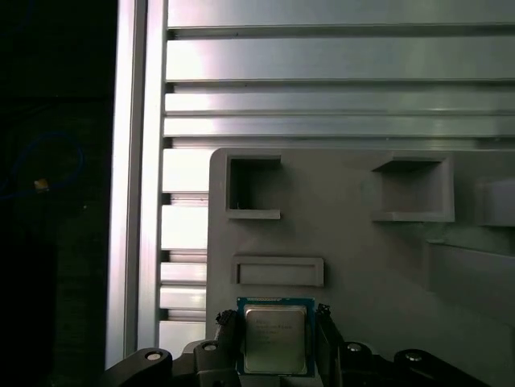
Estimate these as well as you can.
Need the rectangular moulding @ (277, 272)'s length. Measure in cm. 5.6 cm
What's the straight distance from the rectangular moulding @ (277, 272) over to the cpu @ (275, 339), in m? 0.056 m
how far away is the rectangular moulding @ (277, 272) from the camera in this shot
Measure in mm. 203 mm
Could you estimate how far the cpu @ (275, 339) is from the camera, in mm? 151 mm
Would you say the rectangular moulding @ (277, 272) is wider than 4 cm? nope
